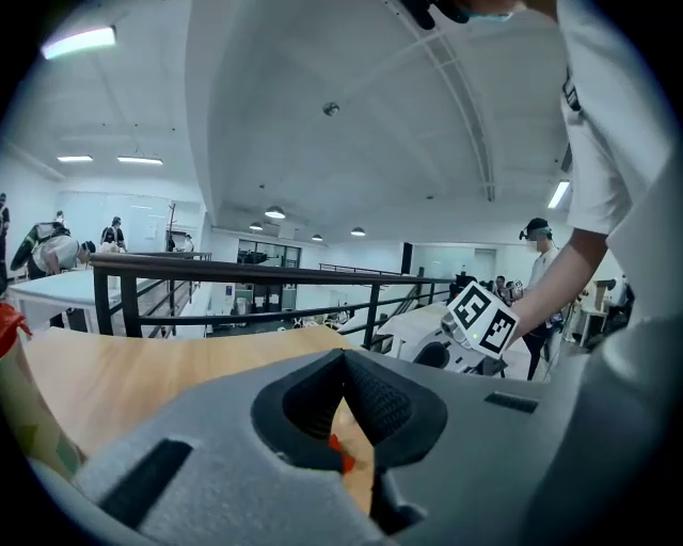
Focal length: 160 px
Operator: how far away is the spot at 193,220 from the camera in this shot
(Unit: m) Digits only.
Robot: 3.49
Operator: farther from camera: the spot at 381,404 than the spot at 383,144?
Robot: no
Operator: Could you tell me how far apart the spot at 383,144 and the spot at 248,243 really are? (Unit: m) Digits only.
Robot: 6.07
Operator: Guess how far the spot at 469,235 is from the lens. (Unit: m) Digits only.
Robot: 4.10
